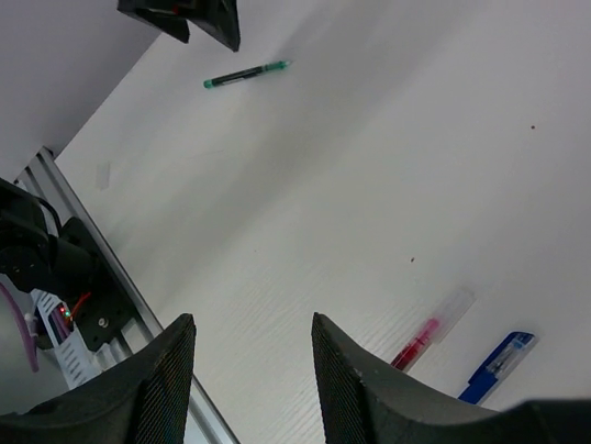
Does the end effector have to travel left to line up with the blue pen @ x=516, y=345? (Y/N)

N

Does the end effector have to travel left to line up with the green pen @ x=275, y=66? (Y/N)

N

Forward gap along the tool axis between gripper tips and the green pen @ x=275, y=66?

41.2 cm

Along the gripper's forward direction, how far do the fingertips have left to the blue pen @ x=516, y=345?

5.9 cm

